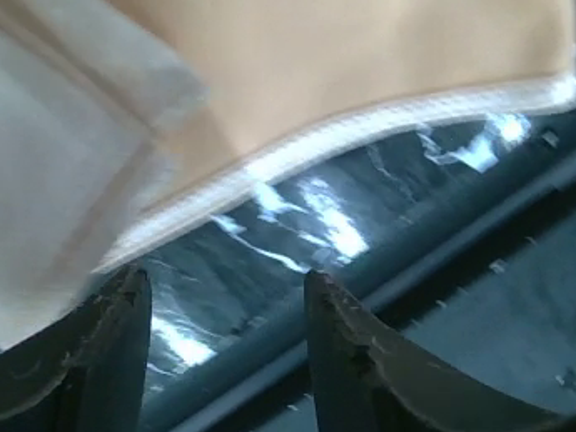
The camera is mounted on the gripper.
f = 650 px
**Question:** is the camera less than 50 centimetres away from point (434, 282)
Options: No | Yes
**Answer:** Yes

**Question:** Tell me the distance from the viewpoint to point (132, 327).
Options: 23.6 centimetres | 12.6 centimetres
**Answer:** 12.6 centimetres

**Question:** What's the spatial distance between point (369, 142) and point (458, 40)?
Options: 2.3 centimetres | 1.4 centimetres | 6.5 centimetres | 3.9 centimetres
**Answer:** 3.9 centimetres

